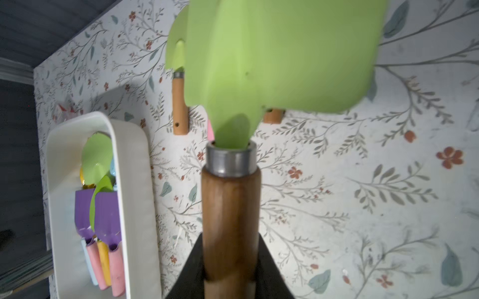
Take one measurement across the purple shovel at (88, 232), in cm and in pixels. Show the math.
Actual size ≈ 16.4 cm
Opposite edges: (82, 190), (94, 274)
Size in pixels = √((94 − 82)² + (274 − 190)²) = 85 px
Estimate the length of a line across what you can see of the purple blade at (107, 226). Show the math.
Actual size ≈ 9.5 cm
Opposite edges: (104, 192), (109, 247)
Size in pixels = √((109 − 104)² + (247 − 192)²) = 55 px
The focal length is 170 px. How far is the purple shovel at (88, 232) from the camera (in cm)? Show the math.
Distance = focal length × actual size / size in pixels = 170 × 16.4 / 85 = 32.8 cm
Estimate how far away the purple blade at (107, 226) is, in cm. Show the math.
Distance = focal length × actual size / size in pixels = 170 × 9.5 / 55 = 29.4 cm
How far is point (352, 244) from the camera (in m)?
0.178
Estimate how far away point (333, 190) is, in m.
0.184
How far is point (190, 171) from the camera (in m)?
0.272
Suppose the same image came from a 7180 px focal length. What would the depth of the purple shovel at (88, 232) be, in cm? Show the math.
Distance = focal length × actual size / size in pixels = 7180 × 16.4 / 85 = 1385.3 cm
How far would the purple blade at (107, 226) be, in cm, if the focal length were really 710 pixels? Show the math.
Distance = focal length × actual size / size in pixels = 710 × 9.5 / 55 = 122.6 cm
